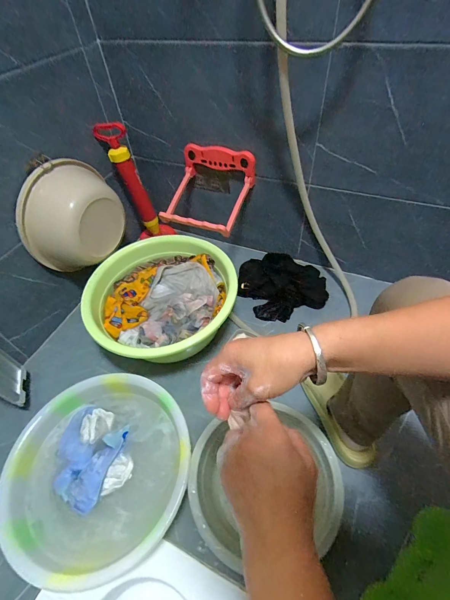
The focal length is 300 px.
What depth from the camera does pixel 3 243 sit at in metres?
0.718

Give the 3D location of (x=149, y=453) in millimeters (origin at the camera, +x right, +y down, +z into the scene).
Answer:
(-161, 327, 632)

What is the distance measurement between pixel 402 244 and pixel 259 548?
2.855 ft

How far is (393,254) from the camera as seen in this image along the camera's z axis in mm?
891

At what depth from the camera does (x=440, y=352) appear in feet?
0.888

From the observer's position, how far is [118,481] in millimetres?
597

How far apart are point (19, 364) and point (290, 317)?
757mm

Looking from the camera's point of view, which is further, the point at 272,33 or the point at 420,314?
the point at 272,33

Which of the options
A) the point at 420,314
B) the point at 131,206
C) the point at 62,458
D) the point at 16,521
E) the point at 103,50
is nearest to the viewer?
the point at 420,314

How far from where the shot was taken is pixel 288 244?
1.021 meters

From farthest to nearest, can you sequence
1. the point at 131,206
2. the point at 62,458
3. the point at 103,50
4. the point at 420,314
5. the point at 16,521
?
1. the point at 131,206
2. the point at 103,50
3. the point at 62,458
4. the point at 16,521
5. the point at 420,314

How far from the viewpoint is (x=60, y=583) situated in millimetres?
477

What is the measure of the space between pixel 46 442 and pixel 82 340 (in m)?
0.297

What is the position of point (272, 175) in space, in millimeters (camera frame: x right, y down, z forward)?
(137, -358, 858)

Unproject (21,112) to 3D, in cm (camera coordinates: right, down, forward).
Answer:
(-47.7, -43.9, 69.6)

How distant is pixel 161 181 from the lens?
1088mm

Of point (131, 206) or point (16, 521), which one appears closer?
point (16, 521)

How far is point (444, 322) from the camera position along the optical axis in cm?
27.1

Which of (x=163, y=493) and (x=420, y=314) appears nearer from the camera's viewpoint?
(x=420, y=314)

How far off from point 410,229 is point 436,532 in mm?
683

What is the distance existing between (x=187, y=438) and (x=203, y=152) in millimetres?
767

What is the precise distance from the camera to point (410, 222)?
2.626ft

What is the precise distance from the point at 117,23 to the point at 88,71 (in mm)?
134
